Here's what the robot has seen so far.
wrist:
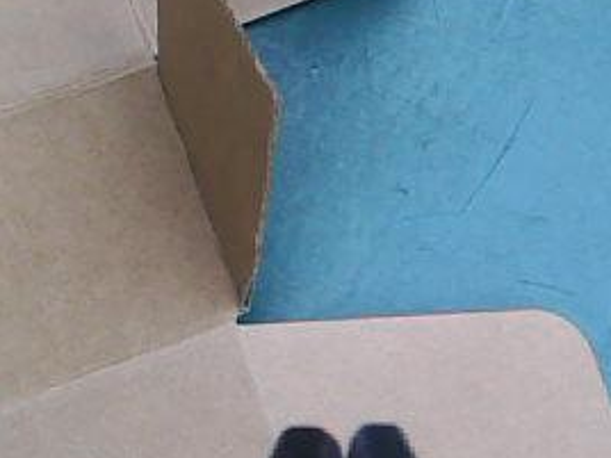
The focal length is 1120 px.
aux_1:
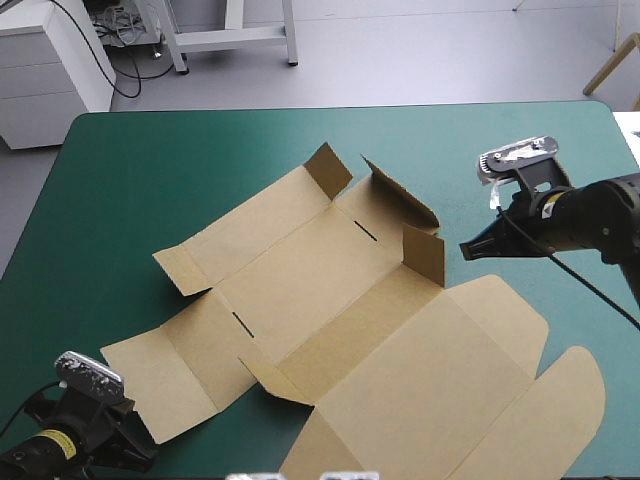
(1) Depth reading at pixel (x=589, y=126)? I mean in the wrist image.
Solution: 37.0 cm.
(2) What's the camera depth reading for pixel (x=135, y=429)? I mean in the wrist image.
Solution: 35.2 cm.
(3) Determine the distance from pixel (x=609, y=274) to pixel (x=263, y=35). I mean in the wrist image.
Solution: 13.8 cm.
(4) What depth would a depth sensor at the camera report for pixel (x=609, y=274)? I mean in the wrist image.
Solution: 36.2 cm.
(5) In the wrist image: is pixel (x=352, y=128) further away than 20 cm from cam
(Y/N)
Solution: Y.
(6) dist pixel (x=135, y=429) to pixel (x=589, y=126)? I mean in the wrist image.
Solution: 17.6 cm.
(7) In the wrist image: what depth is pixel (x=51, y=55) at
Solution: 37.1 cm.
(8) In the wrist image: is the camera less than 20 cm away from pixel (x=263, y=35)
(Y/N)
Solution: N.
